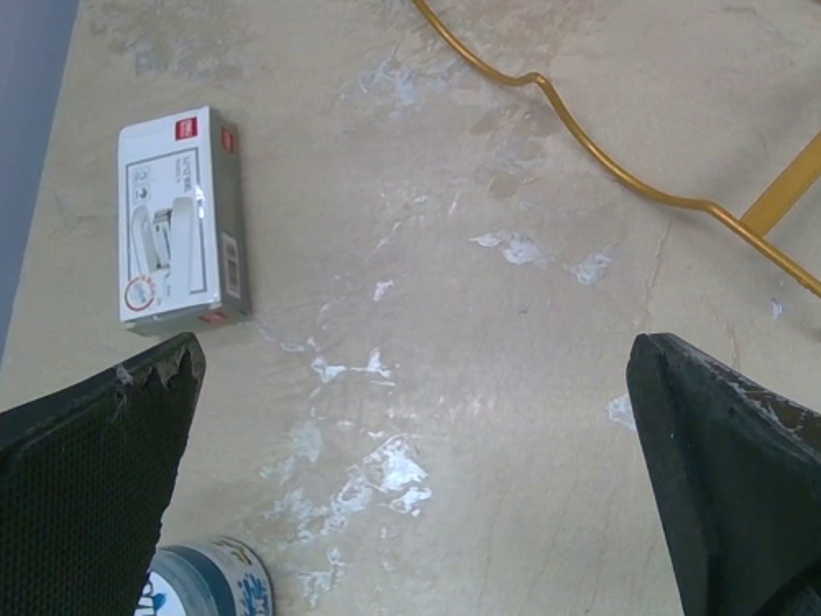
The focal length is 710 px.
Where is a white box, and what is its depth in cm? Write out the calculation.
Location: (181, 219)
Opposite edges: (117, 225), (243, 218)
Size in pixels = √((243 - 117)² + (225 - 218)²) = 126 px
Real size ≈ 6.2 cm
Distance from the camera = focal length · real size / size in pixels = 710 · 6.2 / 126 = 34.9 cm
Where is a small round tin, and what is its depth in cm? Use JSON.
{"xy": [204, 580], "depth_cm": 28.3}
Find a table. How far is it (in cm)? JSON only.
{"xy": [417, 386], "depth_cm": 34.5}
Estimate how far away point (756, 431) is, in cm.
9.7
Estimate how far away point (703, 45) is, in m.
0.38
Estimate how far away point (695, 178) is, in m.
0.35
